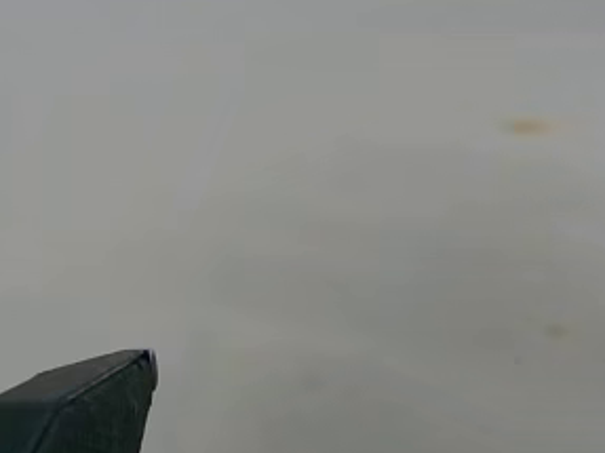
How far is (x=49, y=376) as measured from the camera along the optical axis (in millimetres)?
88

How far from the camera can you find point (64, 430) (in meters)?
0.074

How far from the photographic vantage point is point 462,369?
0.148 m

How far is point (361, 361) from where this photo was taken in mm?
149

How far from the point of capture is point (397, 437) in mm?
133

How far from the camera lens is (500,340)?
15.4 centimetres

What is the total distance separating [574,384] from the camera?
0.471 feet
